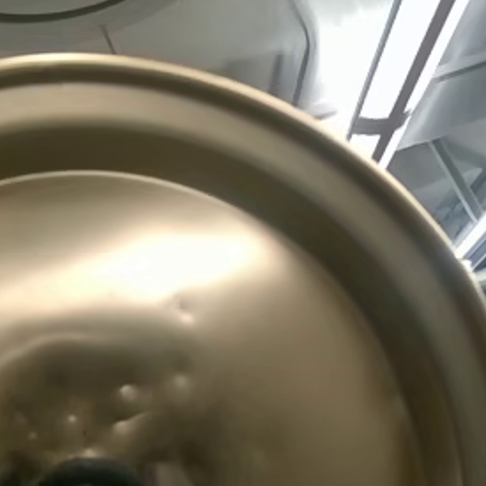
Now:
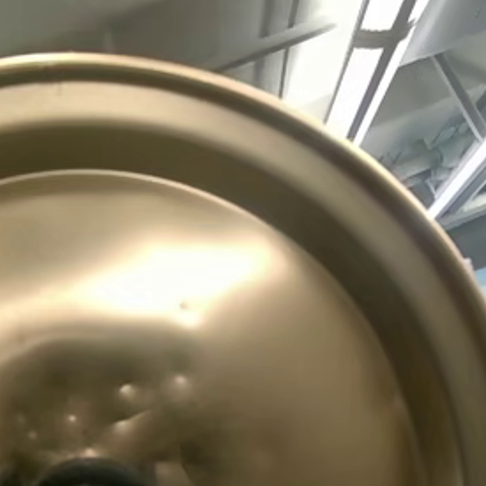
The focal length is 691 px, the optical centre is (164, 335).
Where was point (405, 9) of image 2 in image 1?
[402, 99]
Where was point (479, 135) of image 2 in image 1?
[474, 215]
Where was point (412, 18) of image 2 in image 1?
[408, 108]
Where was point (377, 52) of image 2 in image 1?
[374, 138]
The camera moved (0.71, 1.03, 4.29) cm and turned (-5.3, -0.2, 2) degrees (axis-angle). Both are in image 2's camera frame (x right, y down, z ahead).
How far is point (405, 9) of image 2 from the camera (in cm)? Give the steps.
Match in image 1: (402, 99)
Lens distortion: small
With the camera's turn undone = (402, 99) rotated by (5.3, 0.2, -2) degrees = (404, 16)
Parallax in y = 16 - 9 = 7 px, too small to triangulate
Depth ≈ 203.1 cm
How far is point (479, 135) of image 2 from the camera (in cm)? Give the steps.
Match in image 1: (474, 215)
Lens distortion: small
With the camera's turn undone = (474, 215) rotated by (5.3, 0.2, -2) degrees = (478, 136)
Parallax in x = 478 - 479 = -1 px, too small to triangulate
Depth ≈ 453.1 cm
